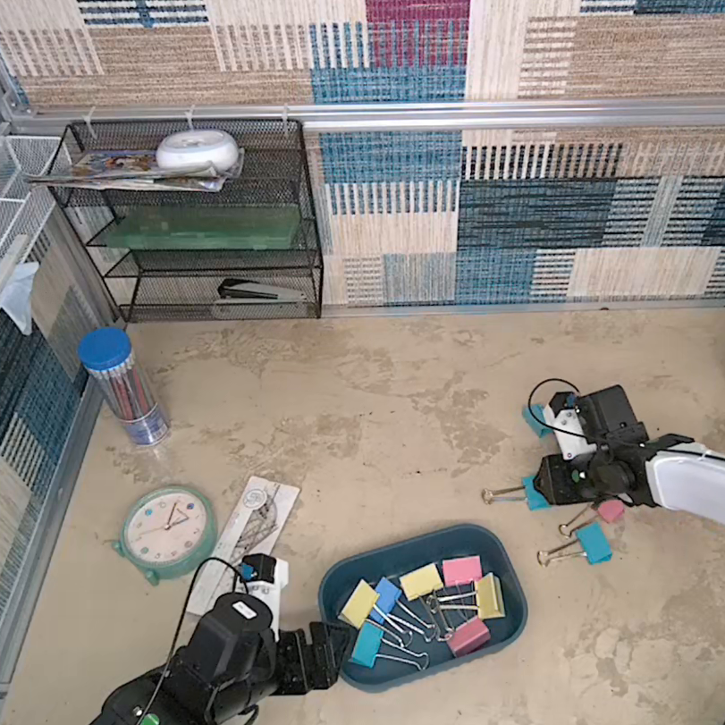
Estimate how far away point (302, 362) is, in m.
1.162
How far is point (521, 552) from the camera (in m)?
0.941
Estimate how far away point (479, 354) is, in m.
1.165
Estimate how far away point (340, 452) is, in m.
1.043
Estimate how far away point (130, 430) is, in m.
1.027
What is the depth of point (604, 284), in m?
1.246
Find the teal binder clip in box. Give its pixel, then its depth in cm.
(369, 637), 84.5 cm
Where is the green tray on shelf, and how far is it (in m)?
(206, 229), 0.985 m
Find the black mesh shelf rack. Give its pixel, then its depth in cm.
(214, 220), 108.6 cm
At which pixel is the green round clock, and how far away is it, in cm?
(169, 531), 93.6 cm
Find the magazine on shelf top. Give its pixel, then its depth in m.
(206, 165), 0.808 m
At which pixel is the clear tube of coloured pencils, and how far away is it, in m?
(105, 353), 0.929 m
